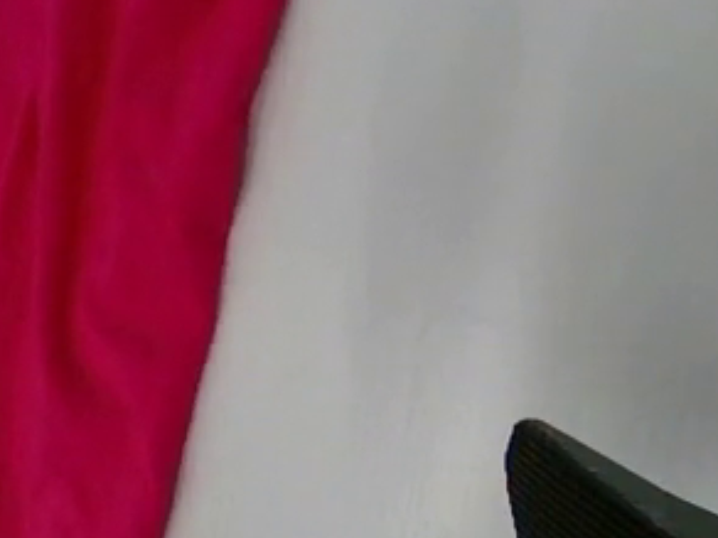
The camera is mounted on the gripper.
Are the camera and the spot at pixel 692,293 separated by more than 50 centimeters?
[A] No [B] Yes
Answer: [A]
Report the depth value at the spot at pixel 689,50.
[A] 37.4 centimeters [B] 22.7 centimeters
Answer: [B]
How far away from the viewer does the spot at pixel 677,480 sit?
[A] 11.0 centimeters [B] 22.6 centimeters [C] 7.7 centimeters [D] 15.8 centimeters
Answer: [B]
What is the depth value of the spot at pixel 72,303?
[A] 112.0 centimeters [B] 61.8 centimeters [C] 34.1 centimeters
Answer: [C]
